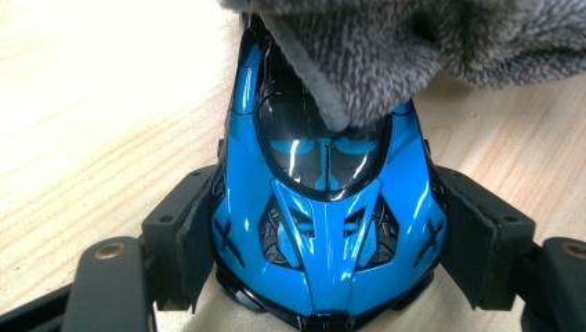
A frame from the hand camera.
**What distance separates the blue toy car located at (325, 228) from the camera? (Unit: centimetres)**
7.1 cm

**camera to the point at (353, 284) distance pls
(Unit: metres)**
0.069 m

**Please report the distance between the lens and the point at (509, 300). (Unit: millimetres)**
67 mm

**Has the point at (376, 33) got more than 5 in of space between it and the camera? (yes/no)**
No

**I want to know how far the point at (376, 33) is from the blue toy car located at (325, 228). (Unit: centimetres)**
5.7 cm

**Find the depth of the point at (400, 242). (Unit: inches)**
2.8 in

